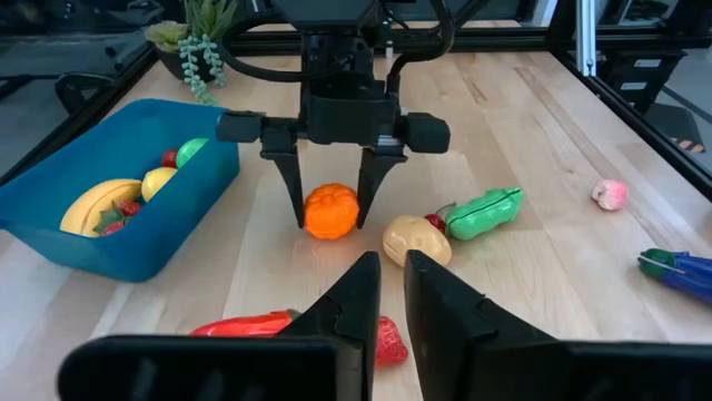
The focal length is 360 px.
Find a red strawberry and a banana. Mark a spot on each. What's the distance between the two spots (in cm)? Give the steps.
Red strawberry: pixel (392, 351), depth ≈ 23.5 cm
Banana: pixel (117, 191), depth ≈ 33.7 cm
Offset in the image plane ≈ 27.2 cm
Depth offset = 33.7 − 23.5 = 10.2 cm
Total distance = √(offset in the image plane² + depth offset²) = √(27.2² + 10.2²) = 29.0 cm
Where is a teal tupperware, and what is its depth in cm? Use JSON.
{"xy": [117, 152], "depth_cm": 37.4}
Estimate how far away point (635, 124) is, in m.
0.468
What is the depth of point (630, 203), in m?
0.361
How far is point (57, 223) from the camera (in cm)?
31.7
